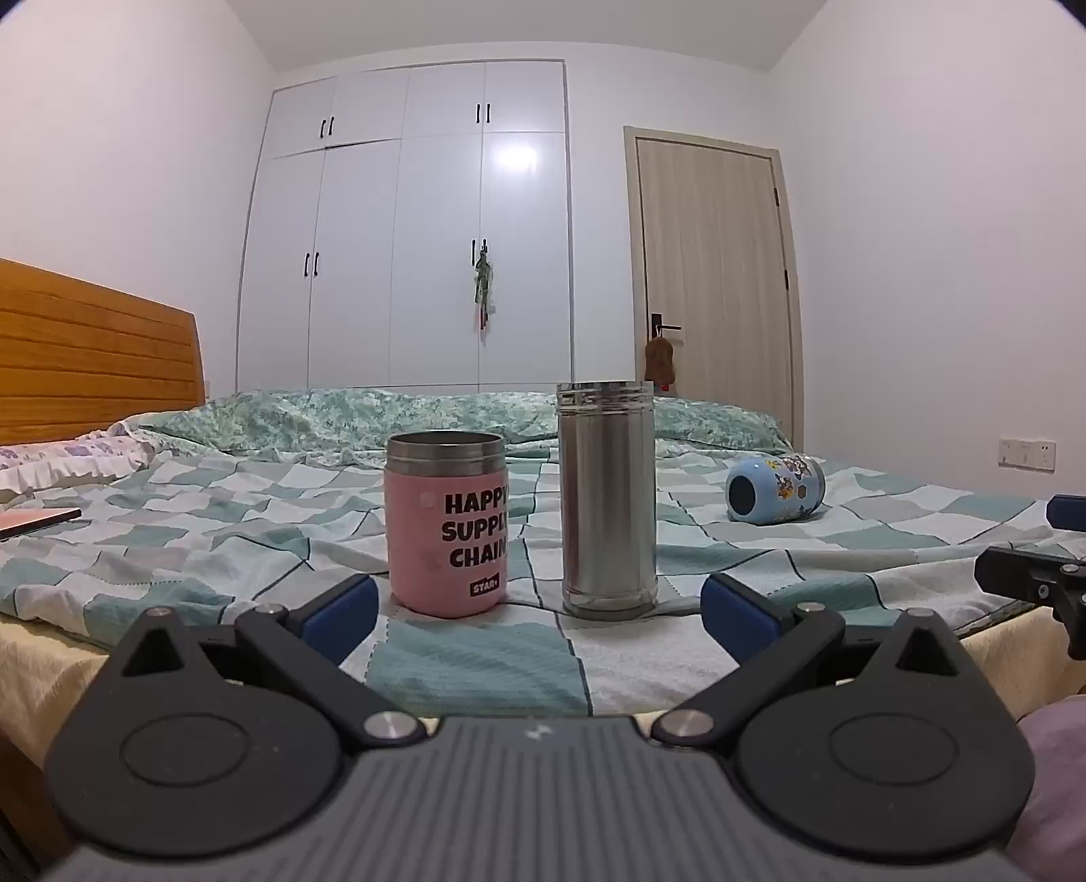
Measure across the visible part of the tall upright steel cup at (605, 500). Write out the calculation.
Actual size: about 5.8 cm
Edge pixels: (560, 501), (655, 500)
Size in the image = sqrt((655 - 560)^2 + (501 - 500)^2) = 95 px
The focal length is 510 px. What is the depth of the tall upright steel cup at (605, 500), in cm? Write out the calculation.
Depth = focal length * actual size / size in the image = 510 * 5.8 / 95 = 31.1 cm
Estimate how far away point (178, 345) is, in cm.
163.2
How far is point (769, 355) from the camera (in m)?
2.374
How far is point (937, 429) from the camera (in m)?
1.470
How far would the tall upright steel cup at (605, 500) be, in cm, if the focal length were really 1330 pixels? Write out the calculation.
Depth = focal length * actual size / size in the image = 1330 * 5.8 / 95 = 81.2 cm
